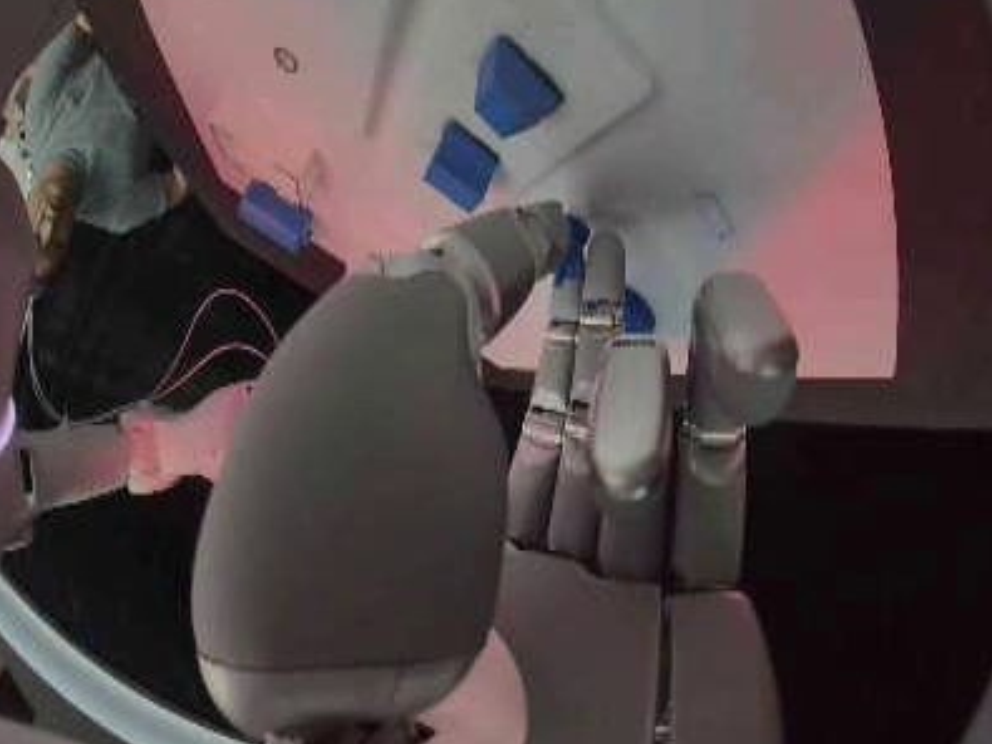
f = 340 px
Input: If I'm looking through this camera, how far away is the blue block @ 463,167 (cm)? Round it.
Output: 11 centimetres.
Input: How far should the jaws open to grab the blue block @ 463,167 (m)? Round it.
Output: I'd say 0.02 metres.
